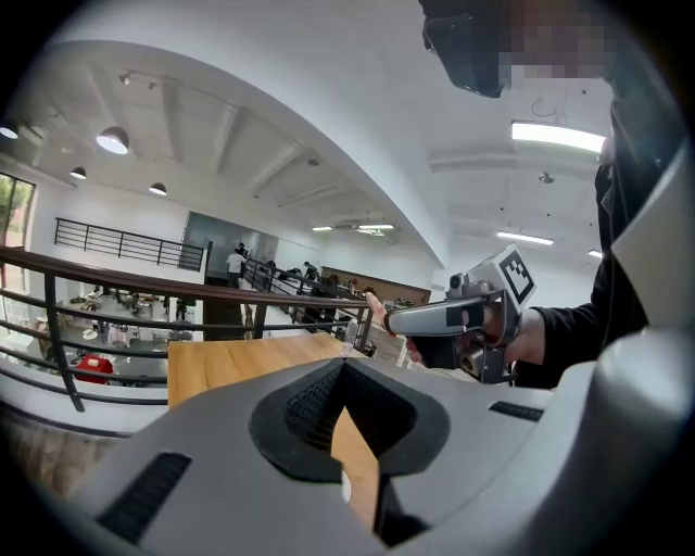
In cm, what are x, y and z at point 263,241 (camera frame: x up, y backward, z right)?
(140.8, -593.1, -319.9)

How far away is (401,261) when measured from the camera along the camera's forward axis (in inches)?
199.82

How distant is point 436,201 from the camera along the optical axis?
8.766 ft

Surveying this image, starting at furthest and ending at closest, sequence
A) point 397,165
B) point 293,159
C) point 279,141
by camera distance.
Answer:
1. point 293,159
2. point 279,141
3. point 397,165

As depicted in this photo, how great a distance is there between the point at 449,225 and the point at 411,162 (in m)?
2.48

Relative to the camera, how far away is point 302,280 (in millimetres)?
2740

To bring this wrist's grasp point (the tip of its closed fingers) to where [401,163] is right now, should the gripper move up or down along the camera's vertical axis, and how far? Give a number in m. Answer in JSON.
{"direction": "up", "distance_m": 1.413}

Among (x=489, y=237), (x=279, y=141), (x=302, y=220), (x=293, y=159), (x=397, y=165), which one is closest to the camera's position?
(x=397, y=165)

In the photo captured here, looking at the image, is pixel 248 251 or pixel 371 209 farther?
pixel 248 251

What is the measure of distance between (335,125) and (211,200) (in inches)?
216.50

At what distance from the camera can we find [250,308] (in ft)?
13.55

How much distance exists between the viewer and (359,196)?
390.1cm

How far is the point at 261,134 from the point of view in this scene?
2447mm

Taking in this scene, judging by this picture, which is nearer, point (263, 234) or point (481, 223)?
point (481, 223)

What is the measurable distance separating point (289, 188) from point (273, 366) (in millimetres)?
5015

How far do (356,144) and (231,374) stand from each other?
1653 millimetres

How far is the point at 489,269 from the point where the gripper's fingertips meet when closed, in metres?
0.17

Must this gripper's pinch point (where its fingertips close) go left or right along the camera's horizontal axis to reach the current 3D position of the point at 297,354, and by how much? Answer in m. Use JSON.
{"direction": "left", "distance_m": 0.259}

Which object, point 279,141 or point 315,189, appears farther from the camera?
point 315,189

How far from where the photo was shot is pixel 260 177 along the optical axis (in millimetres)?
4016

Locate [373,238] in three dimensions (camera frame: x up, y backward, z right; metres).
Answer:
(1.401, -5.694, 0.974)

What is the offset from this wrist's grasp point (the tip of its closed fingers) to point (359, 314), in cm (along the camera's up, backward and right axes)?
(-37.6, -177.4, 16.0)

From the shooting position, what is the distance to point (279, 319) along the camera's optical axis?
9.318 feet

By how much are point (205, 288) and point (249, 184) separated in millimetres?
5388

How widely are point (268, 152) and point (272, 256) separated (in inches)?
158.58

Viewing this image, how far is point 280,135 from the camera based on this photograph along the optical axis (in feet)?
8.07

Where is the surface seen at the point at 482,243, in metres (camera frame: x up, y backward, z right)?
(0.899, -3.559, 3.626)
